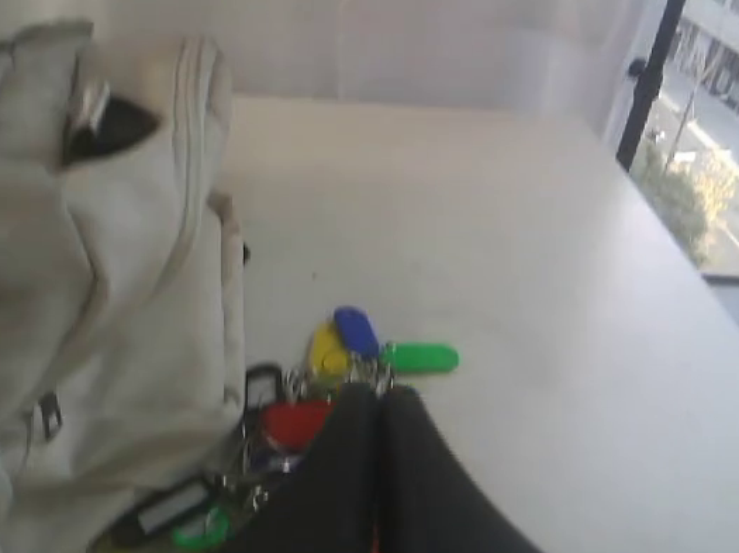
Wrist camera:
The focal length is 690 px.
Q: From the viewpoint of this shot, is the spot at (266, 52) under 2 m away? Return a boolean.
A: true
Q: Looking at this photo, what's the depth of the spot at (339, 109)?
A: Its depth is about 0.705 m.
